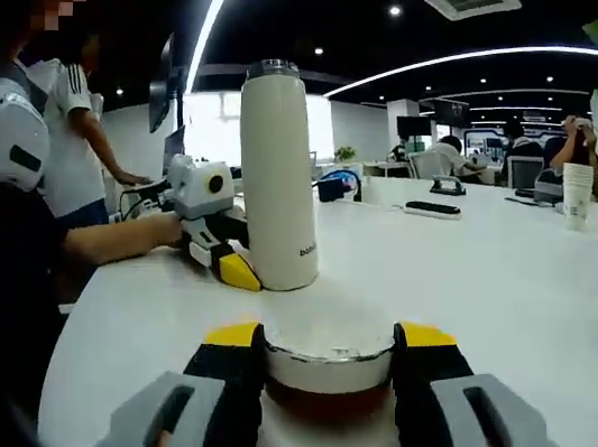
(1) What's the camera-distance offset of the surface at 164,232 beyond the surface at 193,320?
(a) 0.325 metres
(b) 0.150 metres
Solution: b
(2) So how far away from us is the surface at 183,364 in this picture?
(a) 0.029 metres
(b) 0.014 metres
(c) 0.125 metres
(d) 0.061 metres
Solution: c
(3) In this image, is the surface at 470,139 over 9 metres away from the camera?
(a) Yes
(b) No
Solution: b
(4) Give me the depth of the surface at 282,95.
(a) 0.330 metres
(b) 0.180 metres
Solution: b
(5) Say the depth of the surface at 450,282.
(a) 0.185 metres
(b) 0.400 metres
(c) 0.865 metres
(d) 1.870 metres
Solution: a
(6) Depth of the surface at 522,285 from the viewer?
(a) 0.144 metres
(b) 0.097 metres
Solution: a
